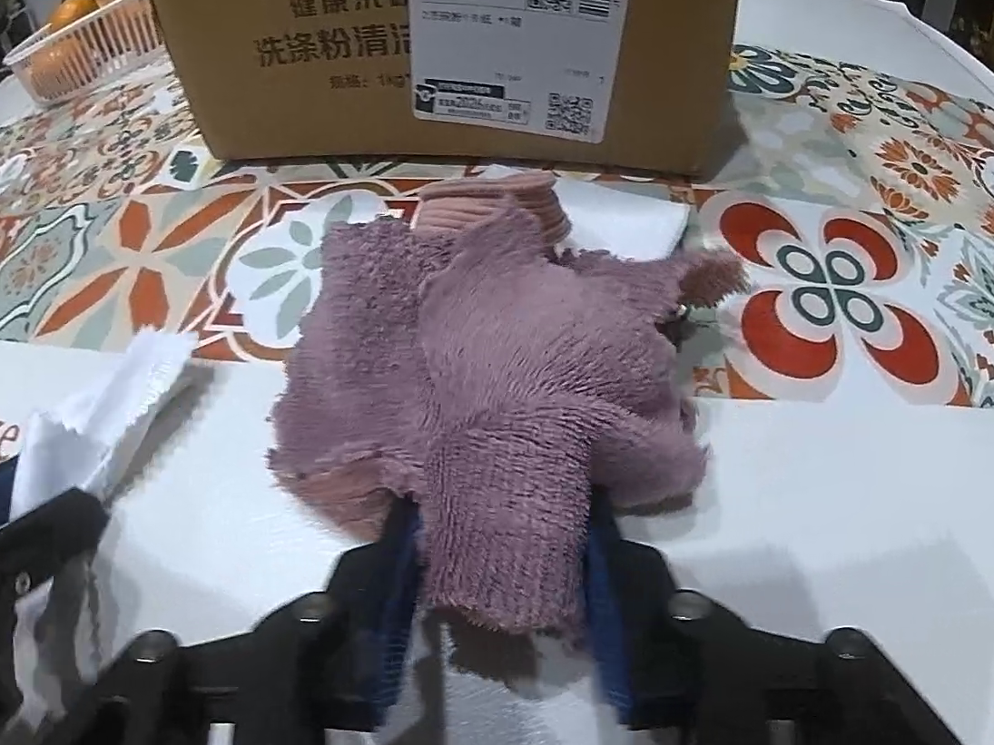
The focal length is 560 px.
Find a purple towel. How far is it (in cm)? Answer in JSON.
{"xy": [481, 392], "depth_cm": 10.5}
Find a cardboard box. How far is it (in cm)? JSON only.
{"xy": [327, 2], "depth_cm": 16.8}
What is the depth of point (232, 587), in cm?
12.0
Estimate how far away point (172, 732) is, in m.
0.052
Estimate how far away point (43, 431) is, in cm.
12.0
